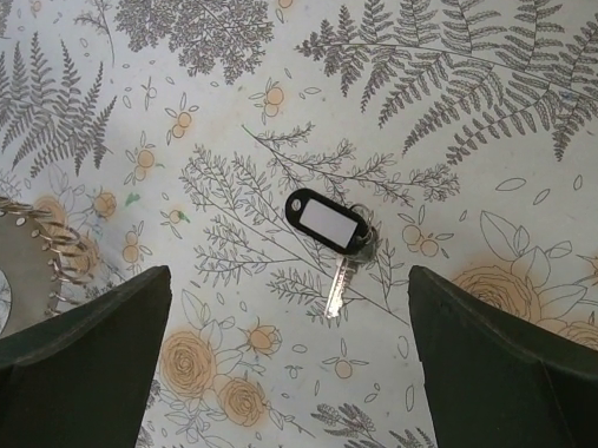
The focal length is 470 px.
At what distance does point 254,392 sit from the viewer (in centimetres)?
25.8

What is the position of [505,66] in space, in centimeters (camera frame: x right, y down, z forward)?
(9.3, -7.1, 20.9)

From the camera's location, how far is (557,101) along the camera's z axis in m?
0.201

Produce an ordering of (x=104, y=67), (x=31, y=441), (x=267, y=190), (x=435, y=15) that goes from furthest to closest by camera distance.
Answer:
(x=104, y=67) > (x=267, y=190) > (x=435, y=15) > (x=31, y=441)

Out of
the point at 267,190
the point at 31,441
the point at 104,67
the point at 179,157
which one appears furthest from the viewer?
the point at 104,67

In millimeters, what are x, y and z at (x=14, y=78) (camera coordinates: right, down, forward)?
(-212, -109, 338)

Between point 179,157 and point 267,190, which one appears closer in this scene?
point 267,190

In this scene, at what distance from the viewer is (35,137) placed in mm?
328

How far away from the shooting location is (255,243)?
0.258 metres

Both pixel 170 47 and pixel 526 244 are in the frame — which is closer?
pixel 526 244

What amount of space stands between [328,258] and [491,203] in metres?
0.083

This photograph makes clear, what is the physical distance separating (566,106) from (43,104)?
0.326 metres

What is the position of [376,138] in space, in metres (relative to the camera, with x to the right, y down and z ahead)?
(0.039, -0.043, 0.232)

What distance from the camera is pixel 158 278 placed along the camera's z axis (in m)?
0.135

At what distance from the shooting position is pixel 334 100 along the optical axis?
240 mm

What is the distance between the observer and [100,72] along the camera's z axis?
0.304 m

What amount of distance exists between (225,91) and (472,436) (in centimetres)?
22.2

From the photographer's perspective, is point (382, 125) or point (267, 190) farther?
point (267, 190)

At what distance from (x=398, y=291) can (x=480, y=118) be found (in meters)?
0.090

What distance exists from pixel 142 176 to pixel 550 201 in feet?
0.743

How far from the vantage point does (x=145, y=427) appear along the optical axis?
0.287 m

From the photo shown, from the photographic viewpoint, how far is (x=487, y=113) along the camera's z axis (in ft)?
0.694

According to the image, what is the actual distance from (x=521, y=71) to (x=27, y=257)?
0.860ft
